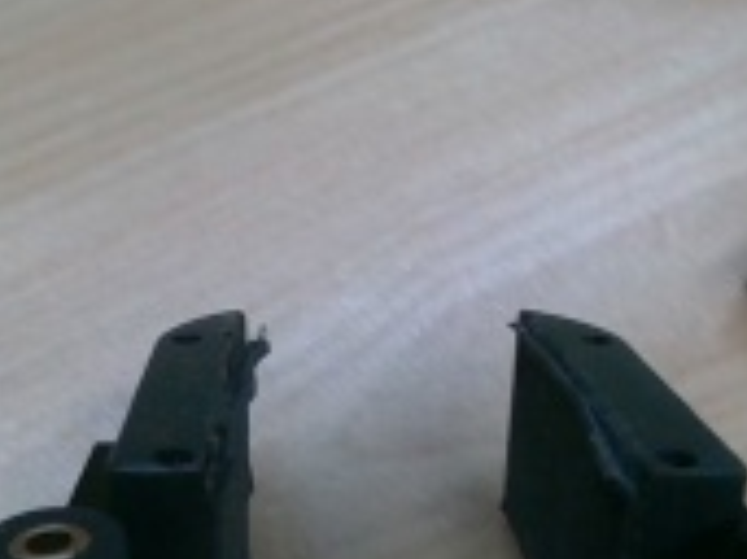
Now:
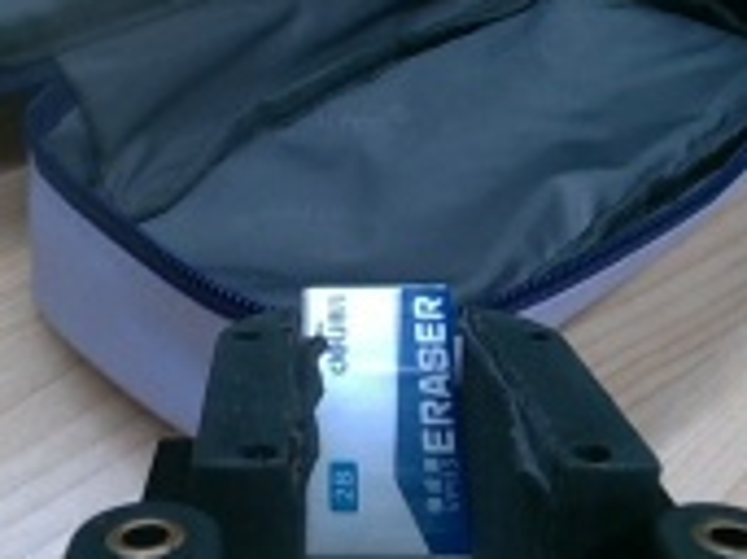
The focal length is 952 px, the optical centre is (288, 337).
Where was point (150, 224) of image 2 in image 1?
out of view
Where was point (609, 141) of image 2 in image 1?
out of view
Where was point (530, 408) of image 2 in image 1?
on the gripper
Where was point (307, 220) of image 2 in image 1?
out of view
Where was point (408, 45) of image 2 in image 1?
out of view
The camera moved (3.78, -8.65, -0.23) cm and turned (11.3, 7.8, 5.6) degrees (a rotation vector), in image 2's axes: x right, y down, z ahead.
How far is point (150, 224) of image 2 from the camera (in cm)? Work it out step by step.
Match in image 1: out of view, so can't triangulate
Depth ≈ 22.5 cm
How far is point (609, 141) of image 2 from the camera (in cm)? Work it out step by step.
Match in image 1: out of view, so can't triangulate
Depth ≈ 24.2 cm
